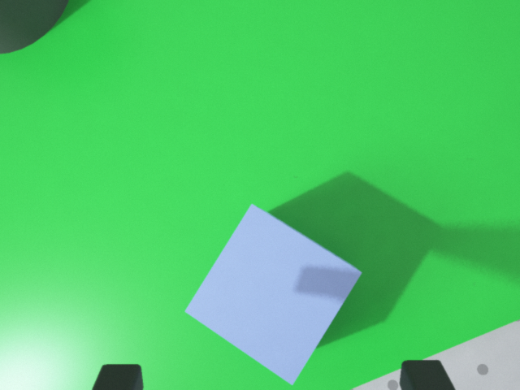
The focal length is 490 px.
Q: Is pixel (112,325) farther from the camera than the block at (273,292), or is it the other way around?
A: Pixel (112,325).
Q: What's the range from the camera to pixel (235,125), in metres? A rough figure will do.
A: Approx. 0.25m.
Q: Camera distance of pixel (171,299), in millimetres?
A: Approx. 244mm.
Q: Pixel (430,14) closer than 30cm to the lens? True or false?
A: True.
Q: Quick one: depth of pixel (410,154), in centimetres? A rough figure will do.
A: Approx. 24cm.
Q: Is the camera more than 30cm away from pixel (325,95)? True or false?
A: False.
